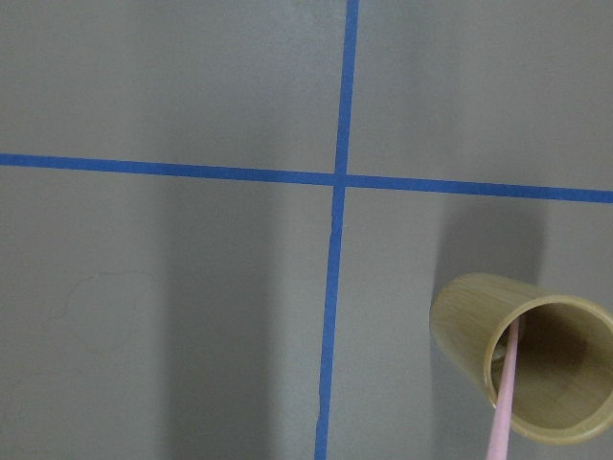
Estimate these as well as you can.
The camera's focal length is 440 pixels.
**Question:** Quick one: depth of the point at (108, 83), in inches? Round it.
**Answer:** 15 inches

**Question:** How far is the point at (89, 182) from me, looking through this camera, in inches? Round it.
**Answer:** 15 inches

**Question:** Based on this photo, what's the distance between the point at (102, 290) and the point at (453, 395), in inches? Round it.
**Answer:** 12 inches

